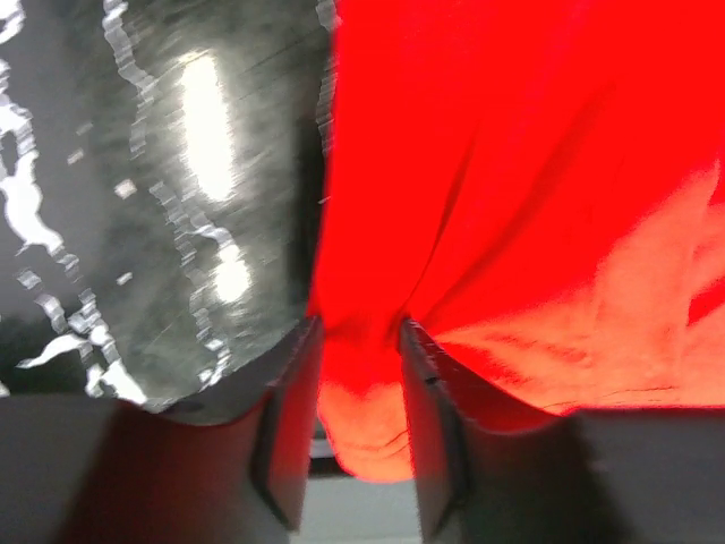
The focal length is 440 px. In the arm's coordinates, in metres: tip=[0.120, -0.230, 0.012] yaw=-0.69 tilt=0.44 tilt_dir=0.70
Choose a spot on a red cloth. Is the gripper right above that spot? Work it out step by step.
Red cloth: at (527, 192)
Going straight down, the gripper lands at: (358, 331)
Offset right in the picture ≈ 0.051 m
Offset up in the picture ≈ 0.048 m
Picture right, in the arm's axes = (cos(yaw), sin(yaw)) = (cos(-0.69), sin(-0.69)) = (0.771, -0.637)
Picture up, in the arm's axes = (-sin(yaw), cos(yaw)) = (0.637, 0.771)
Move = offset right × picture right + offset up × picture up = 0.051 × (0.771, -0.637) + 0.048 × (0.637, 0.771) = (0.070, 0.005) m
Target = tip + move = (0.120, -0.230) + (0.070, 0.005) = (0.190, -0.225) m
Length of the move = √(0.070² + 0.005²) = 0.070 m
Lined up (within 0.02 m)? 0.070 ≥ 0.02, so no
